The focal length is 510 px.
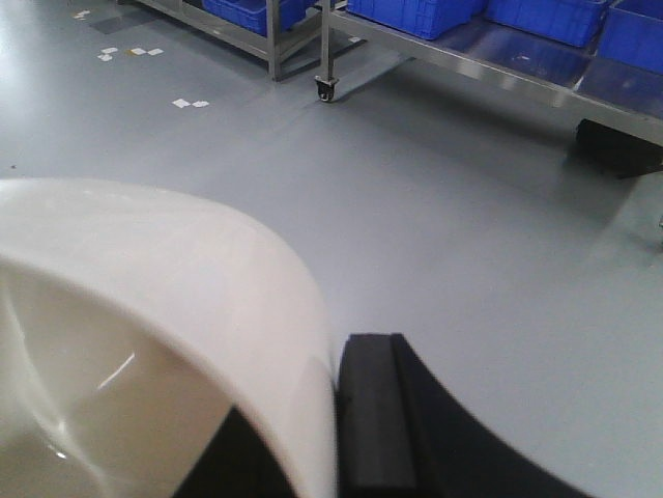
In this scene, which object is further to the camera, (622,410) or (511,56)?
(511,56)

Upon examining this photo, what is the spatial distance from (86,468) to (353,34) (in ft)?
6.156

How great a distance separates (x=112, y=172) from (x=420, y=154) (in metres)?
1.079

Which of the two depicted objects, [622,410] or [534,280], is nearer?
[622,410]

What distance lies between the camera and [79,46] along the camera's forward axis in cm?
241.1

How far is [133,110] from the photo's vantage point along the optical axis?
6.637 ft

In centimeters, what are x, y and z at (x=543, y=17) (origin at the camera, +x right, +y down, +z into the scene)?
(75.4, -75.5, 180.6)

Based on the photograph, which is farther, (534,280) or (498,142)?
(498,142)

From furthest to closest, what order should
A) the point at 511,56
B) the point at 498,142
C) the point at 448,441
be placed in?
the point at 498,142 > the point at 511,56 > the point at 448,441

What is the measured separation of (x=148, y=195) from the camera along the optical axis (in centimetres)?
14.6

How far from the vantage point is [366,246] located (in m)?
1.523

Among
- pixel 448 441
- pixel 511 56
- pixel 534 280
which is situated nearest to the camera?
pixel 448 441

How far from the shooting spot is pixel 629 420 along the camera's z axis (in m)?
1.155

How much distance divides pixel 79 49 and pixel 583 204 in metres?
2.246

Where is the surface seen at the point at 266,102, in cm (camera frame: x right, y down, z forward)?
(-25.6, -53.5, 211.0)

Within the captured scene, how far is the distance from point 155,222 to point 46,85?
237.6 cm

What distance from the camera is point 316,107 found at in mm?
2099

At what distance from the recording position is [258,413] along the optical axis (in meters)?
0.102

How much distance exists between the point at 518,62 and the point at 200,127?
1.153 m

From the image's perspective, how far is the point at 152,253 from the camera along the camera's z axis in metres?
0.126

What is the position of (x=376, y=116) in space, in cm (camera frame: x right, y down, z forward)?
(19.3, -46.6, 206.4)

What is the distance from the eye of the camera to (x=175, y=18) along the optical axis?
2.699m

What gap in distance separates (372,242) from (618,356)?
704 millimetres
